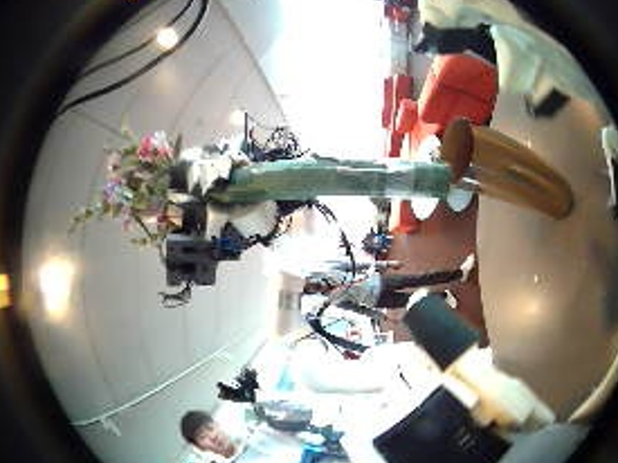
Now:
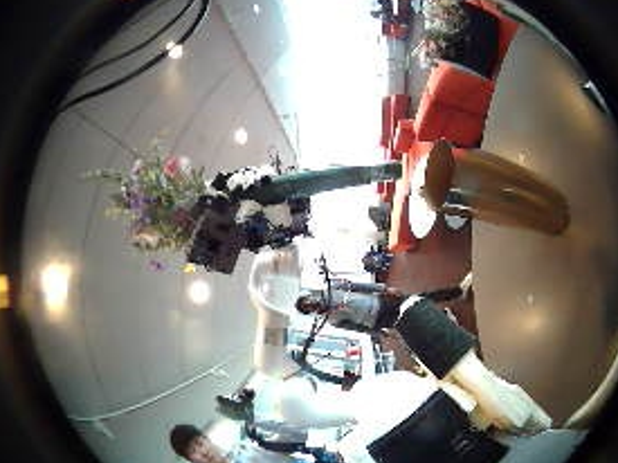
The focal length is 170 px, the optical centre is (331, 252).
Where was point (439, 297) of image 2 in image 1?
[439, 279]
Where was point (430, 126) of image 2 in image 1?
[434, 108]
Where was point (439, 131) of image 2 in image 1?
[443, 113]
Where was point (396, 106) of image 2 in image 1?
[398, 87]
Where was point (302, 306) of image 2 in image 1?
[304, 287]
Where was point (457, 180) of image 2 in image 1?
[476, 156]
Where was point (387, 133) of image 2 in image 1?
[389, 113]
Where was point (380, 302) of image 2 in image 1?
[382, 283]
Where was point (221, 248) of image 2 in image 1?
moved
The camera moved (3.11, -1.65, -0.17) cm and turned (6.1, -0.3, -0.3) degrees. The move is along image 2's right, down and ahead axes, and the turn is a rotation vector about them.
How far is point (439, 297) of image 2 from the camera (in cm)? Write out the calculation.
Same point in image 1: (439, 279)
Lens distortion: too large to triangulate
Estimated depth ≈ 147.8 cm
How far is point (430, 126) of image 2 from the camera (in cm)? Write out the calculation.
Same point in image 1: (434, 108)
Lens distortion: too large to triangulate
Estimated depth ≈ 111.6 cm
